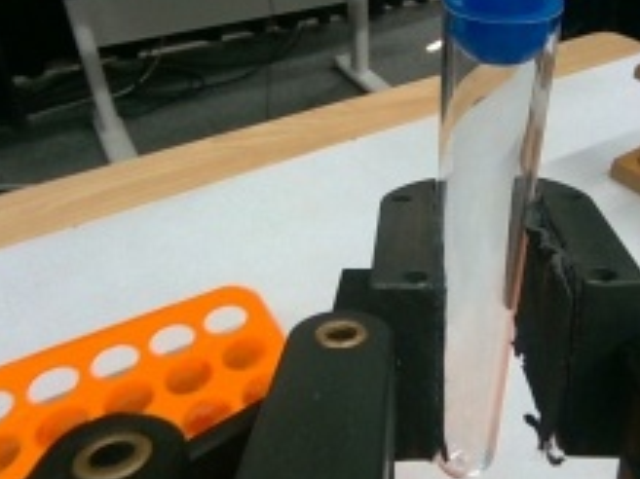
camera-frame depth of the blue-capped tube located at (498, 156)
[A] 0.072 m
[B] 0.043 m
A
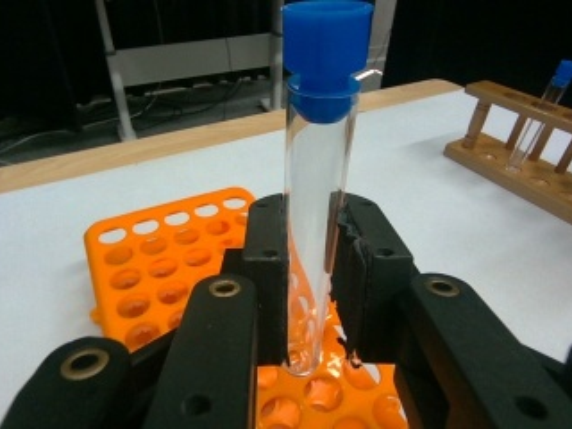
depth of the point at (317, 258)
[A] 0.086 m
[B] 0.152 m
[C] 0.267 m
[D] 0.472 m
A
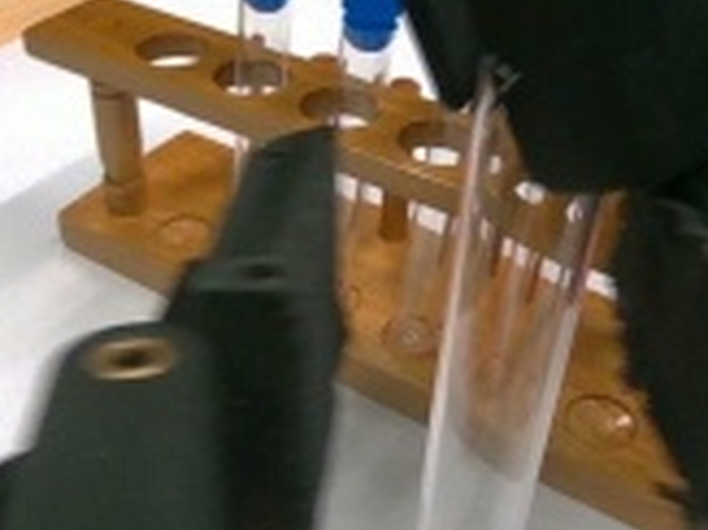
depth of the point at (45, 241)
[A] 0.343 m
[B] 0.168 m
A
